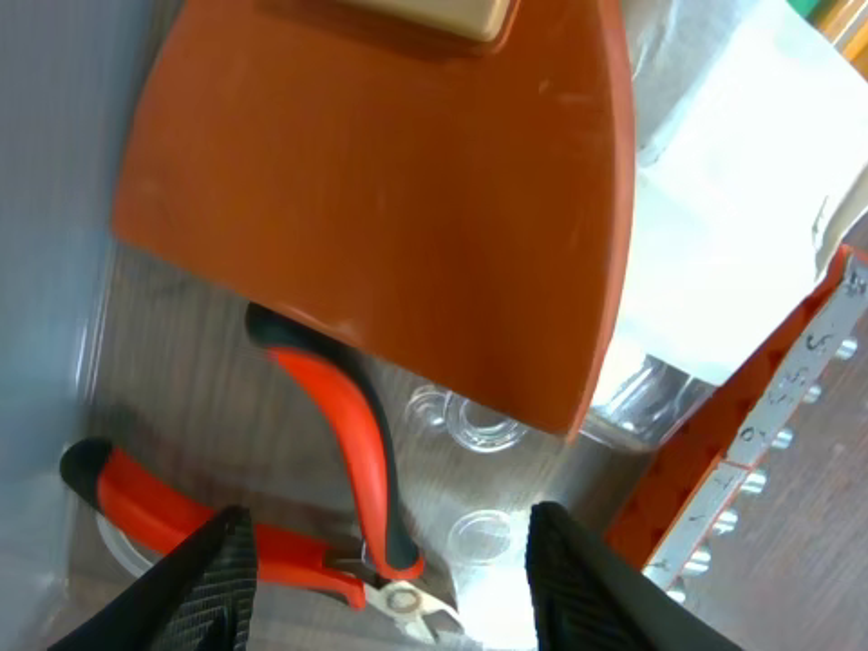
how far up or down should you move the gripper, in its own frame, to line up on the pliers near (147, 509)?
3 centimetres down.
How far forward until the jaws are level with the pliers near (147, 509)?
4 centimetres.
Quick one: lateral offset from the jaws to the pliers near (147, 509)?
6 centimetres left.
